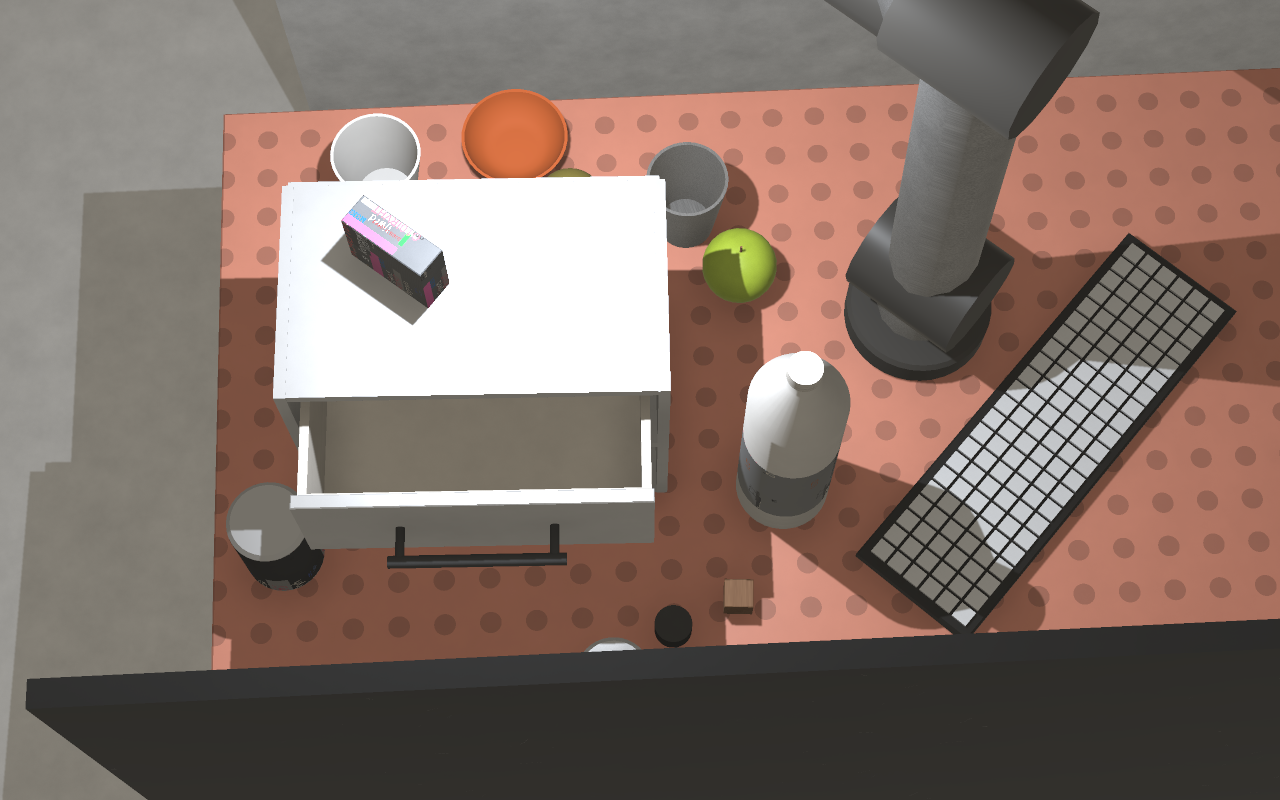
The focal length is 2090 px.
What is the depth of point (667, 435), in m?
1.841
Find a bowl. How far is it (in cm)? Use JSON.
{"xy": [514, 135], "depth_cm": 212.3}
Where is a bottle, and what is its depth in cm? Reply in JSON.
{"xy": [791, 439], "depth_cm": 175.8}
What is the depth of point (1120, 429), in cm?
199.9
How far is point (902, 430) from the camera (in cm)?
201.7
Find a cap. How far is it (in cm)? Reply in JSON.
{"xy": [673, 626], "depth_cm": 192.8}
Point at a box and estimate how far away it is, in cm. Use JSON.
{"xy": [396, 251], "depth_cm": 170.5}
